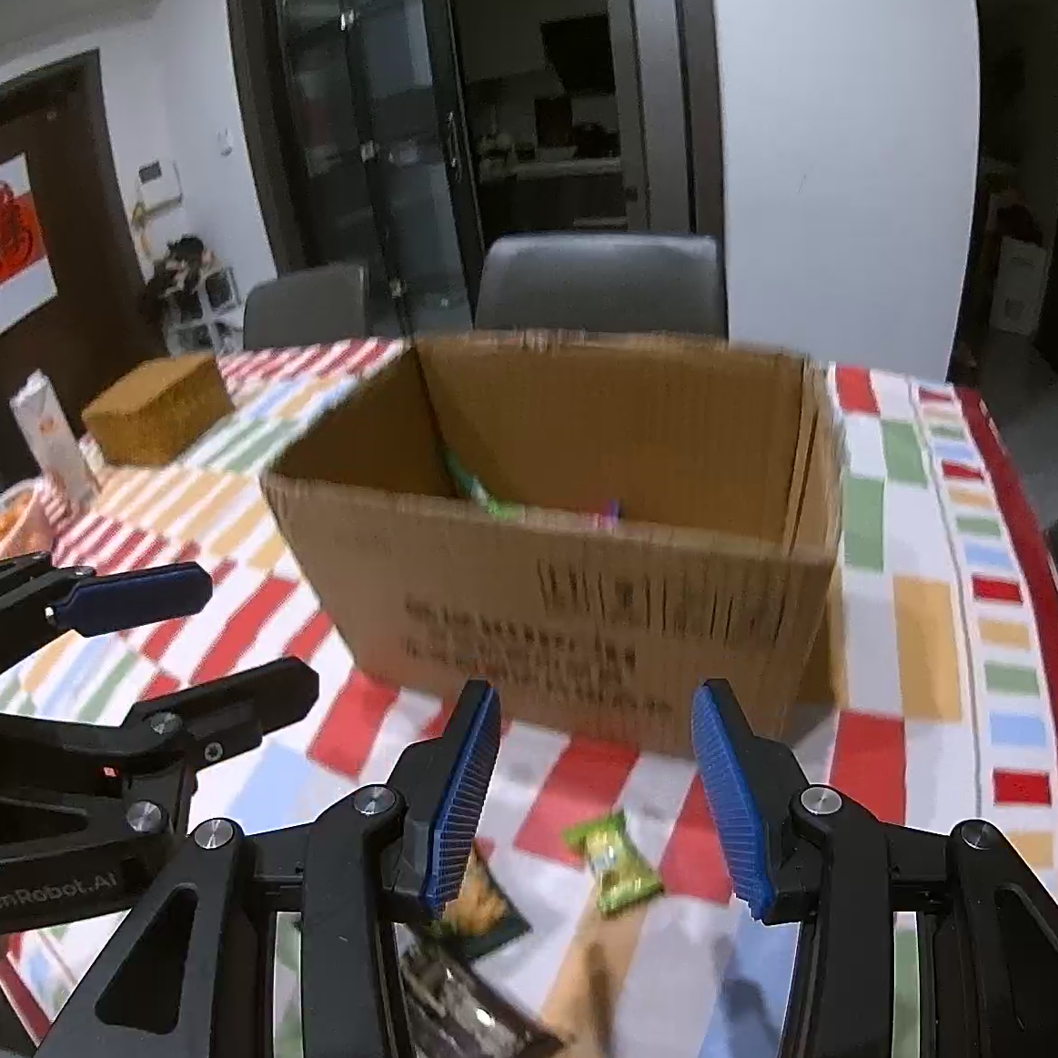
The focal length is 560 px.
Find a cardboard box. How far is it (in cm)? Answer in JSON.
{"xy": [595, 632], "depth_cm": 20.2}
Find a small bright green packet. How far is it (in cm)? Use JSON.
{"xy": [625, 879], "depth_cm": 21.2}
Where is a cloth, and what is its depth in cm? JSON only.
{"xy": [963, 714], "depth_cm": 25.6}
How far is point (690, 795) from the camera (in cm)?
24.9
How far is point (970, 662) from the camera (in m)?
0.280
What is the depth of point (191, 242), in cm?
156.2
